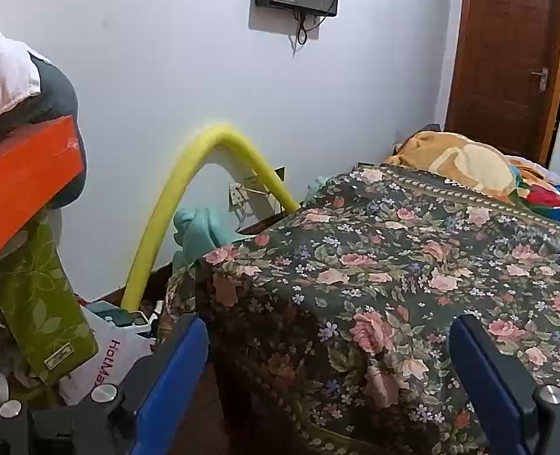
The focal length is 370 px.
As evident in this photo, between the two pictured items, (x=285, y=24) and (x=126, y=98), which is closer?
(x=126, y=98)

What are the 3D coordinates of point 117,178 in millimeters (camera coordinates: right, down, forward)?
(-481, -140, 992)

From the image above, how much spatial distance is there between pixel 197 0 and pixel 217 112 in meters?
0.40

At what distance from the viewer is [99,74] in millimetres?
831

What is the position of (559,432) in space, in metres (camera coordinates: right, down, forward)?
(0.065, 0.051, 0.058)

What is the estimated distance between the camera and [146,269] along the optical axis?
111.3 cm

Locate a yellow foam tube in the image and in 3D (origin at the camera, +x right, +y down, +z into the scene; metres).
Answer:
(166, 199), at (-0.362, -0.086, 1.115)

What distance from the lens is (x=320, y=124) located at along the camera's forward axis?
5.439 ft

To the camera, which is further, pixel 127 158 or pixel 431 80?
pixel 431 80

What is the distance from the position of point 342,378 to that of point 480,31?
10.104ft

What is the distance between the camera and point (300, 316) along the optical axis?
46.4 centimetres

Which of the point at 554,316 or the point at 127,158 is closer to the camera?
the point at 554,316

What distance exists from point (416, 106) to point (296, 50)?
150.0cm

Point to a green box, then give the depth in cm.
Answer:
(44, 304), 46.7 cm

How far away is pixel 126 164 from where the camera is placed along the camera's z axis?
1001 millimetres

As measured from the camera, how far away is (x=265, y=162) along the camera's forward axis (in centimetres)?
137.9

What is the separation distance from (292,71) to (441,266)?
1.10 meters

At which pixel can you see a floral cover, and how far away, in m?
(417,292), 0.528 m

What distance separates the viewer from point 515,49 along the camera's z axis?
2216mm

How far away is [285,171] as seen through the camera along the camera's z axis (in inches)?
62.58
